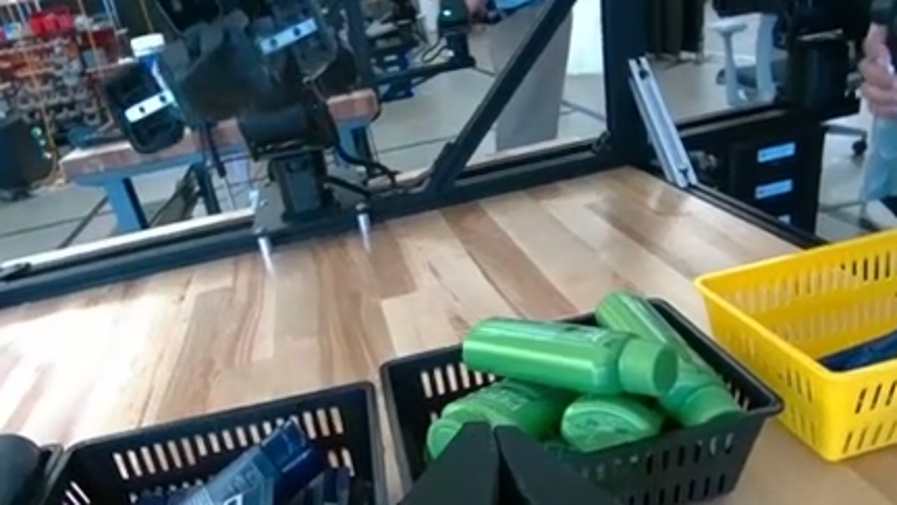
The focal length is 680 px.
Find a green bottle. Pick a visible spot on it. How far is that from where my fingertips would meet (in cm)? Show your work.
Where the fingertips would meet: at (496, 470), depth ≈ 11.0 cm
Green bottle: at (569, 356), depth ≈ 29.1 cm
Ahead = object depth − fingertip depth = 29.1 − 11.0 = 18.1 cm
Right of the fingertips ≈ 4.8 cm
Down from the fingertips ≈ -1.7 cm
Distance = √(ahead² + right² + down²) = √(18.1² + 4.8² + (-1.7)²) = 18.8 cm
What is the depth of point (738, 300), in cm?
37.7
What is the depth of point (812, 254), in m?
0.38
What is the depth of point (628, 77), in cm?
72.9
